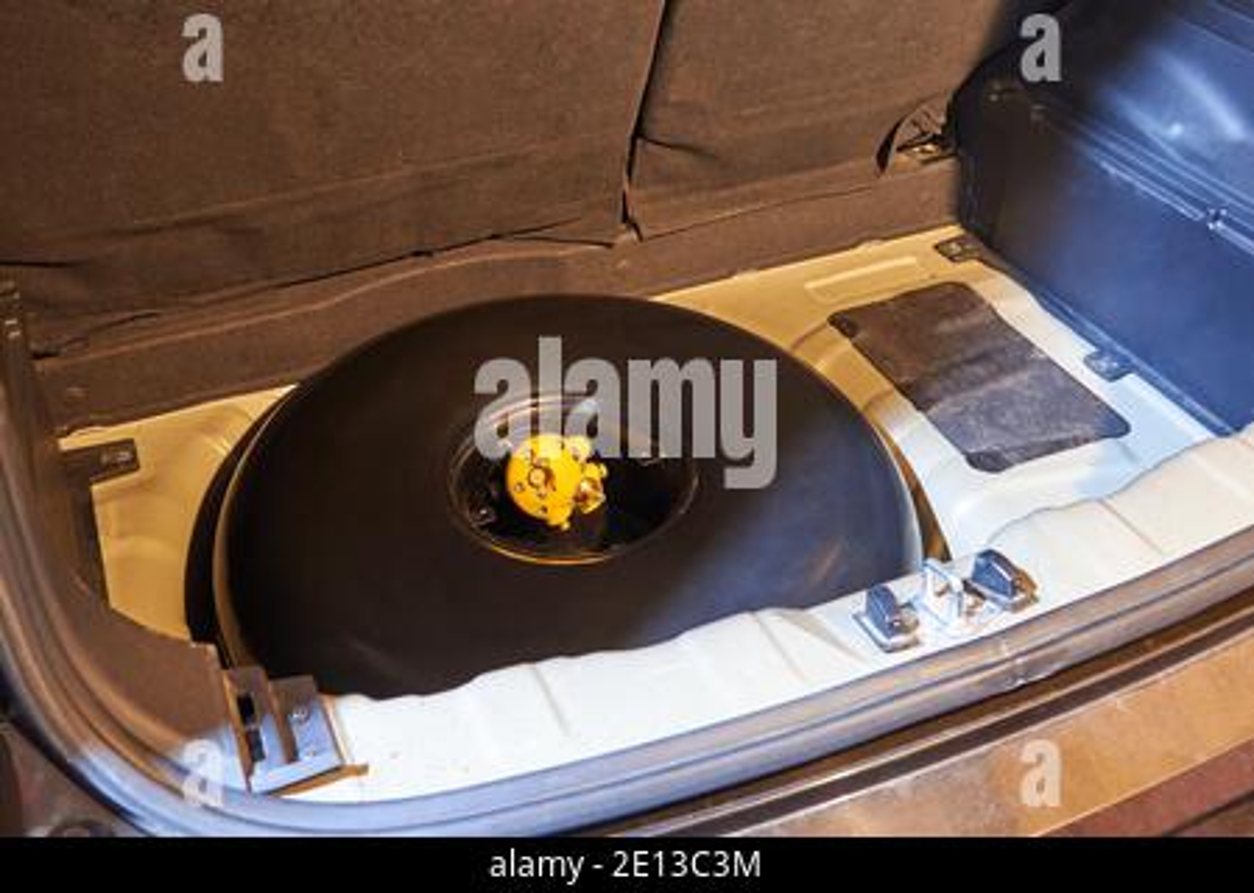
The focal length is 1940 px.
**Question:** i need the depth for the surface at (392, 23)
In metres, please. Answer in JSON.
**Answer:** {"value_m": 1.57}

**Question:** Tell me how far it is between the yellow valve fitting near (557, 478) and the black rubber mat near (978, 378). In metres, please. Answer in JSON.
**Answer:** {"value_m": 0.49}

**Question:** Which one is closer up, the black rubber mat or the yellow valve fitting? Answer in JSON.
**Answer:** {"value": "yellow valve fitting"}

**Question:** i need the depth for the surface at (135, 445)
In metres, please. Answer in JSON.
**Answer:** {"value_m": 1.79}

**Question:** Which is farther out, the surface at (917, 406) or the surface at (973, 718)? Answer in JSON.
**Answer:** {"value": "surface at (917, 406)"}

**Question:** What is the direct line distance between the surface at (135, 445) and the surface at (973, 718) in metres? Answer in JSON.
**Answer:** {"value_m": 0.84}

